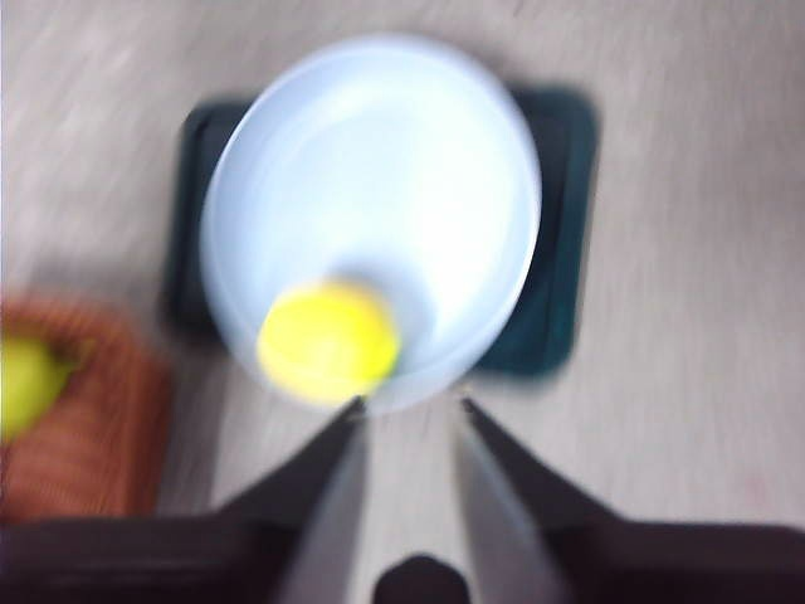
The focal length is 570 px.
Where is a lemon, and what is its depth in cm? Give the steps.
Pixel: (328, 340)
Edge pixels: (261, 365), (393, 321)
Size in the image = √((393 - 261)² + (365 - 321)²) = 139 px
True size ≈ 7.2 cm
Depth = focal length × true size / size in the image = 570 × 7.2 / 139 = 29.5 cm
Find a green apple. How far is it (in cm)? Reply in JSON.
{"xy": [34, 374], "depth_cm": 36.0}
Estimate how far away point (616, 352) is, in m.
0.28
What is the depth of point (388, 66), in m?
0.30
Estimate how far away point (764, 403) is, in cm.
25.6
